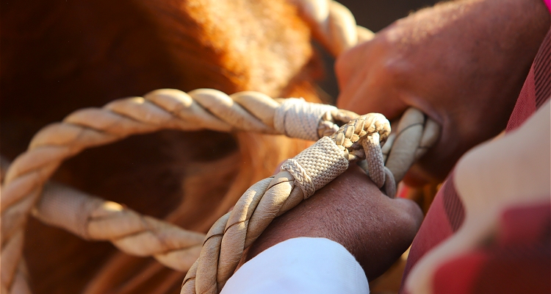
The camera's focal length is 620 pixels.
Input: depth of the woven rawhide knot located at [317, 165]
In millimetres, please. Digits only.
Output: 346
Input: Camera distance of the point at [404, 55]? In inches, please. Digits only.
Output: 18.3
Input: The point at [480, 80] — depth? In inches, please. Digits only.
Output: 17.1
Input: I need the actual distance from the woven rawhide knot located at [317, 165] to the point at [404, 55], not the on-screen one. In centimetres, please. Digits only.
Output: 16.1
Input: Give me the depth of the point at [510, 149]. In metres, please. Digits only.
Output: 0.225
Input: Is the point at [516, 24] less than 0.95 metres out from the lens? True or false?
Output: True.
